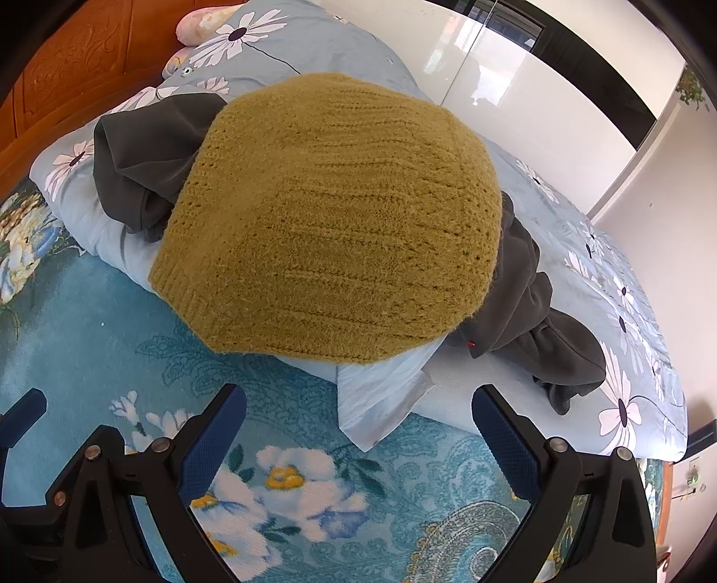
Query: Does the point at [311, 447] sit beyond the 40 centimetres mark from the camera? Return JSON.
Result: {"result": false}
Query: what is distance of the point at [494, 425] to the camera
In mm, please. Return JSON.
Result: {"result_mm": 89}
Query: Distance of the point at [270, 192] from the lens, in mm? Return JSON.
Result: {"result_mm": 153}
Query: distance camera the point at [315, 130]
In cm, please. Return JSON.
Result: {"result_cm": 16.9}
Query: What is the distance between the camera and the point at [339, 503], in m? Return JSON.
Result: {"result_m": 0.177}
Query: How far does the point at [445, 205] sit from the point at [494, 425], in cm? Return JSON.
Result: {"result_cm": 11.5}
